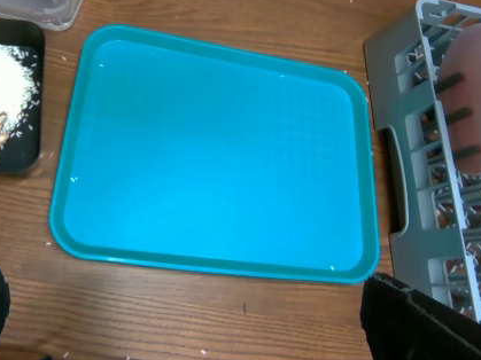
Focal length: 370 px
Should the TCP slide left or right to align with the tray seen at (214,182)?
right

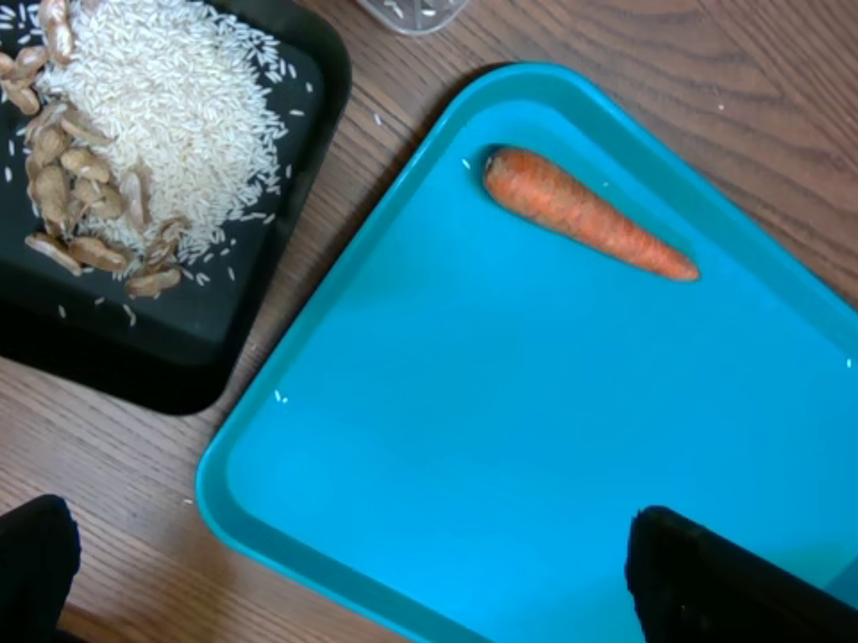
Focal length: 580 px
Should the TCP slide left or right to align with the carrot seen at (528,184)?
right

